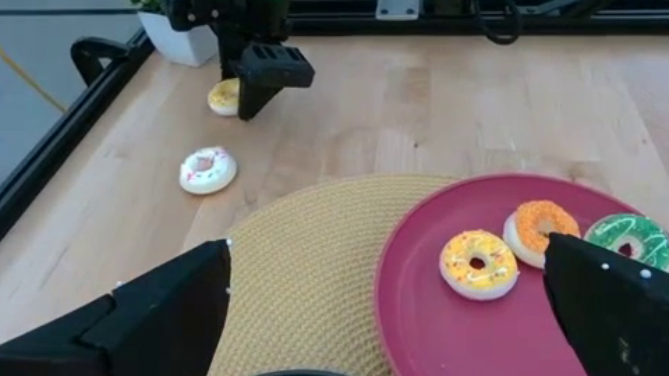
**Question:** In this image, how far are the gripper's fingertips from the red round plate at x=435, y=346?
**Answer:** 18.6 cm

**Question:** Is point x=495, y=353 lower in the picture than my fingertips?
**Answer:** yes

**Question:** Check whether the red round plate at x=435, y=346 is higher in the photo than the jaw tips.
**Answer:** no

